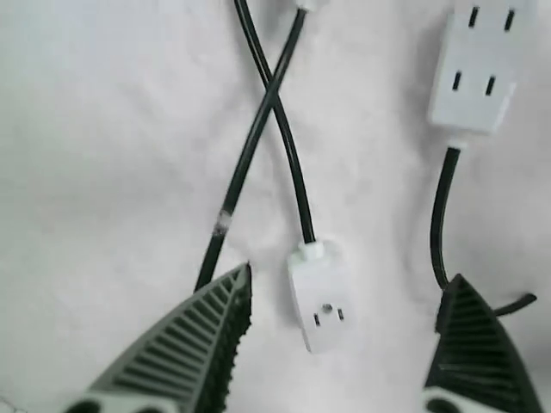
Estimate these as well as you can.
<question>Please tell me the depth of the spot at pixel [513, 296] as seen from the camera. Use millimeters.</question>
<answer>207 millimeters</answer>
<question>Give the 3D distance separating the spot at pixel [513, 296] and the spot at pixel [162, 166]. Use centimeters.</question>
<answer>19.3 centimeters</answer>
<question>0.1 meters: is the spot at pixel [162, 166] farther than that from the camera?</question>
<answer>yes</answer>
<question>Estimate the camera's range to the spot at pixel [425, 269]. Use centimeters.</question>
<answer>20.2 centimeters</answer>
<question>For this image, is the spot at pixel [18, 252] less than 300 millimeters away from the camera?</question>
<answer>yes</answer>
